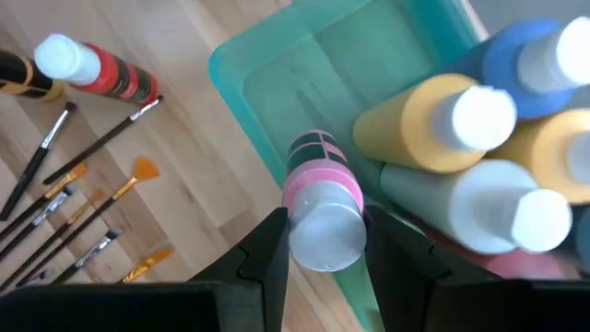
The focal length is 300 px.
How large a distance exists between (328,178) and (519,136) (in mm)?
116

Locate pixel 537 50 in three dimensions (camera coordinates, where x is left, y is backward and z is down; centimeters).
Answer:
(-10.5, -13.1, -5.2)

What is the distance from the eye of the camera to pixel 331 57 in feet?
0.916

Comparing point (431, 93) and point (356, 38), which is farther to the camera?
point (356, 38)

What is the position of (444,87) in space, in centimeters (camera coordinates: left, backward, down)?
(-7.1, -14.7, -3.9)

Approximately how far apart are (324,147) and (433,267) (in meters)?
0.091

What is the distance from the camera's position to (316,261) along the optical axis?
0.100 metres

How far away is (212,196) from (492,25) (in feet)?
1.034

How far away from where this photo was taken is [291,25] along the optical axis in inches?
9.44

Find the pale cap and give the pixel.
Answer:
(322, 221)

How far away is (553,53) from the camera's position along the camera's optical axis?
12.3cm

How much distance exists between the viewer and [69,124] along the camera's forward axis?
27.9 centimetres

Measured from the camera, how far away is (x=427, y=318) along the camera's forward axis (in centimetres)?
6.0

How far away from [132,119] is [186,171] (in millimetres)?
69

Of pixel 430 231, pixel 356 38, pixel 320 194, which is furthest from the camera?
pixel 356 38

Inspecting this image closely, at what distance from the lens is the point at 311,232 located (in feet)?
0.319

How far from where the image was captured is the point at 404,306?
0.230ft

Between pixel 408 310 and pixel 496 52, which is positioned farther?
pixel 496 52
